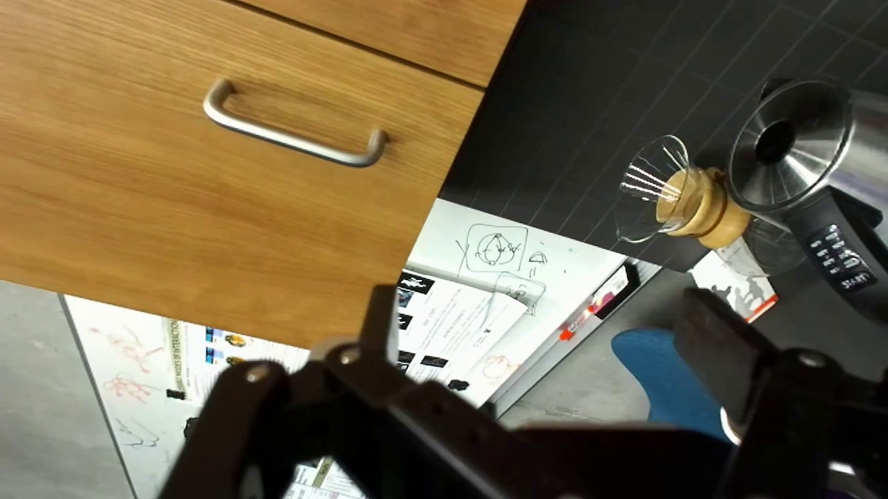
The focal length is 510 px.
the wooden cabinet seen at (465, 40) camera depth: 11.1 inches.
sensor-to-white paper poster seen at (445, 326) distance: 52.1 inches.
